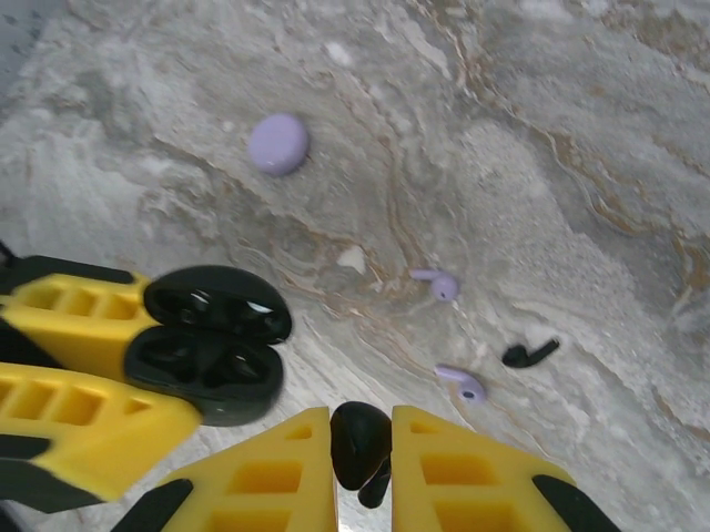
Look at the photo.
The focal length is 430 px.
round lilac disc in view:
Y
